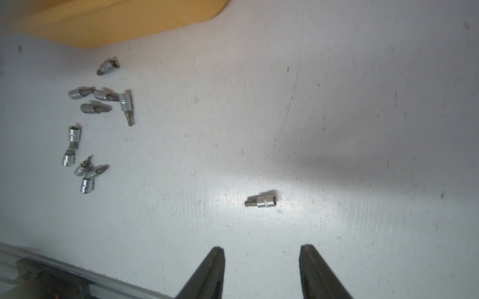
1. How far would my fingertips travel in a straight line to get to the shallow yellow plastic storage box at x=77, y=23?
21.5 cm
